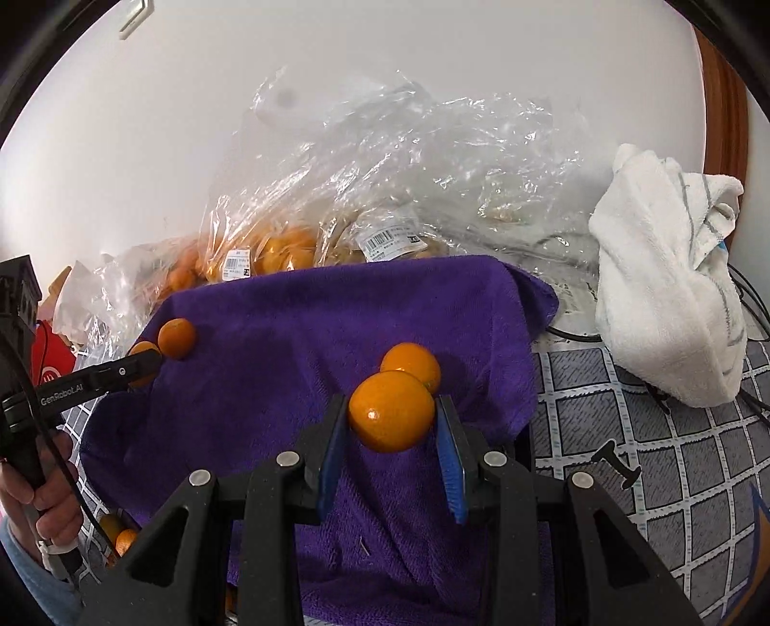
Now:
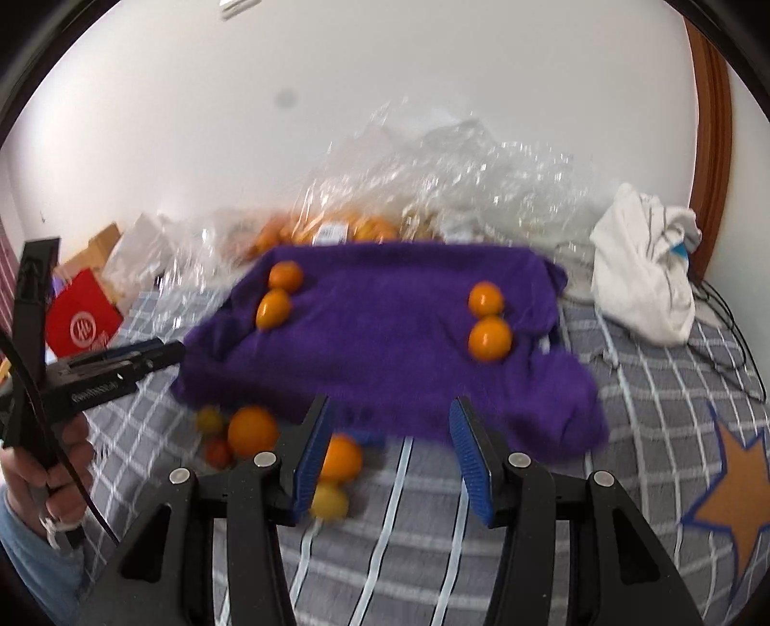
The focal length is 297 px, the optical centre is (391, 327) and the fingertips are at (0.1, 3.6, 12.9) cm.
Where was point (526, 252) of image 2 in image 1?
[486, 262]
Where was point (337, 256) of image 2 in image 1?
[233, 299]
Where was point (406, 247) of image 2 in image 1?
[308, 279]
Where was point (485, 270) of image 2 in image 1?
[423, 301]
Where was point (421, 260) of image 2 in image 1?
[332, 295]
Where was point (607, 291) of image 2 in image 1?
[623, 320]
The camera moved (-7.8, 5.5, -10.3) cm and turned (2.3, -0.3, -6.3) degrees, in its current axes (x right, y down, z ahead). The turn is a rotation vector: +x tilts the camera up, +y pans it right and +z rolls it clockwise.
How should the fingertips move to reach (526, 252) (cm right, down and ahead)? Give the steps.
Same point in image 1: (486, 262)
Lens distortion: too large to triangulate
Depth by eye ≈ 28.8 cm
Right of the camera ≈ 14.4 cm
Down from the camera ≈ -8.1 cm
From the fingertips = (right, down, depth) - fingertips = (14.4, -8.1, 28.8) - (0.1, 3.6, 12.9) = (14.3, -11.7, 15.9) cm
Is that point where the fingertips would close? no
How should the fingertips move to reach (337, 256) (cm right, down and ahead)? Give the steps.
Same point in image 1: (233, 299)
Lens distortion: too large to triangulate
Depth by eye ≈ 34.9 cm
Right of the camera ≈ -6.5 cm
Down from the camera ≈ -8.6 cm
From the fingertips = (right, down, depth) - fingertips = (-6.5, -8.6, 34.9) - (0.1, 3.6, 12.9) = (-6.6, -12.2, 22.0) cm
Is that point where the fingertips would close? no
